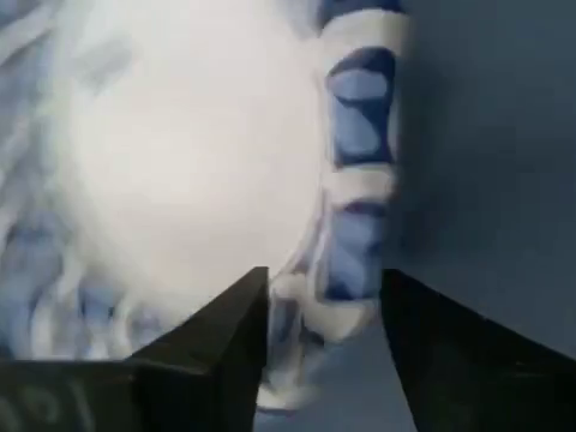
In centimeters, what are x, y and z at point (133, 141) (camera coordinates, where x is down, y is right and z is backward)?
(-2.9, -5.9, -14.8)

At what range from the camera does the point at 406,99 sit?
11.7cm

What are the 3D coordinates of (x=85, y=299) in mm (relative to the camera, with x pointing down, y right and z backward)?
(33, -79, -151)

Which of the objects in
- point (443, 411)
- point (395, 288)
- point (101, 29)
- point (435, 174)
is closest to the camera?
point (443, 411)

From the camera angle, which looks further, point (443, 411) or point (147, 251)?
point (147, 251)

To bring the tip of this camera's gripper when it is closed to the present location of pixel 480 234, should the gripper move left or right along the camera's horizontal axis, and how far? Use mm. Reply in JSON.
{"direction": "right", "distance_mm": 47}

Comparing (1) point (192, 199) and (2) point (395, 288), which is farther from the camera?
(1) point (192, 199)

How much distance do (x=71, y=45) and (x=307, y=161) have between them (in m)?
0.107

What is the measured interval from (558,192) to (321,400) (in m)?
0.113

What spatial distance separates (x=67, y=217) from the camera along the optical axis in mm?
161

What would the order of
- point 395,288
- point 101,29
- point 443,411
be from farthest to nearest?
point 101,29, point 395,288, point 443,411

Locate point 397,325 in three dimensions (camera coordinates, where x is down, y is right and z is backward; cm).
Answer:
(2.5, 2.5, -9.0)

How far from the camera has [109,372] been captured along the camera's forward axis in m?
0.035

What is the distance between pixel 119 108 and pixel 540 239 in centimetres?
14.9

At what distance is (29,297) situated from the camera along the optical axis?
0.153m

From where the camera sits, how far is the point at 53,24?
0.151 m

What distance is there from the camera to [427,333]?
7.4cm

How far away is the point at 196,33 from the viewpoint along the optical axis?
0.131 m

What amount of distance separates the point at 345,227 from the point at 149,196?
8.4cm

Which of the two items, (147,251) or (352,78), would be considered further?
(147,251)

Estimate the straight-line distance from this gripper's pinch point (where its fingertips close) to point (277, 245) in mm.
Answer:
26

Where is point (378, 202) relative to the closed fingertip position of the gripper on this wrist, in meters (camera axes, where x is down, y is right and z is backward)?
(-0.023, 0.013, 0.011)

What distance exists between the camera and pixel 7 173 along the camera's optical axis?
0.537 ft

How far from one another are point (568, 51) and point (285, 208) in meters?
0.087

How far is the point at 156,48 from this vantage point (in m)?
0.138

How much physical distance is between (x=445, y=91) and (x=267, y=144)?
0.183 ft

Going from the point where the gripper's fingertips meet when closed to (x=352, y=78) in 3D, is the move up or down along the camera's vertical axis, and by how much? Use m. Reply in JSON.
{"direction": "up", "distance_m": 0.053}
